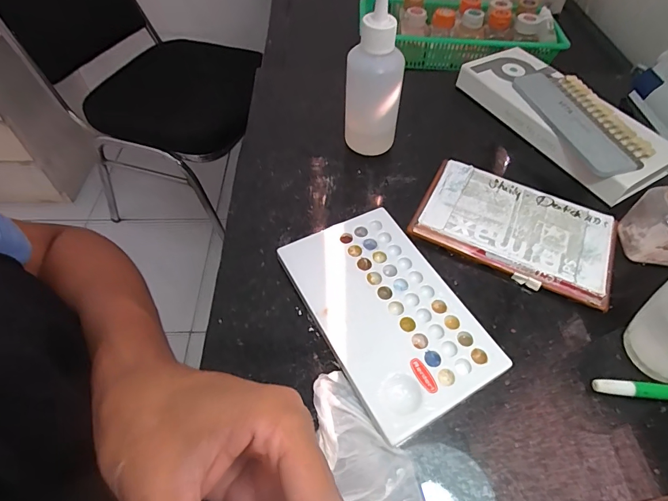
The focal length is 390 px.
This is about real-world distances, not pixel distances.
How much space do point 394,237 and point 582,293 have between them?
0.465 ft

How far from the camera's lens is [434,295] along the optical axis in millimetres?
271

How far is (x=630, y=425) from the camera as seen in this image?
0.228 m

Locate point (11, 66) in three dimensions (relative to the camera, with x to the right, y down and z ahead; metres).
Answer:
(-0.769, -0.440, 0.990)

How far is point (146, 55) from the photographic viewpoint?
1118 mm

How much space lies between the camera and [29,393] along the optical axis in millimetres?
207

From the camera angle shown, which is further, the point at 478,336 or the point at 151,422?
the point at 478,336

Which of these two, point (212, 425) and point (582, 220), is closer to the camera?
point (212, 425)

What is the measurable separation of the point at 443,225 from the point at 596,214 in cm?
13.1

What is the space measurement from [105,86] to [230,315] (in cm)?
99.6

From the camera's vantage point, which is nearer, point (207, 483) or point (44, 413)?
point (207, 483)

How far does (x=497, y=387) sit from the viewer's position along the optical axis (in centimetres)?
24.2

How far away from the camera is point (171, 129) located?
0.969 m

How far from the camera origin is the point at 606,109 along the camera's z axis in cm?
35.8

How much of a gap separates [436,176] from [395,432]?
21.6 centimetres

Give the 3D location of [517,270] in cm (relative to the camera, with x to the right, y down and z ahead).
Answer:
(13.8, 1.5, 28.6)

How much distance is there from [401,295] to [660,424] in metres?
0.176

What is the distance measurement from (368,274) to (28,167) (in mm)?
1335

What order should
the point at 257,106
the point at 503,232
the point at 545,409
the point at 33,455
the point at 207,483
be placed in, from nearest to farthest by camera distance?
1. the point at 207,483
2. the point at 33,455
3. the point at 545,409
4. the point at 503,232
5. the point at 257,106

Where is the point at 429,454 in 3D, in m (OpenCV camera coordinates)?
(0.055, 0.116, 0.221)

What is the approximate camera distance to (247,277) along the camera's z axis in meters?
0.290

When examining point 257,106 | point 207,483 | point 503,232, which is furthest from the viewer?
point 257,106

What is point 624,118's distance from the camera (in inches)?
13.69
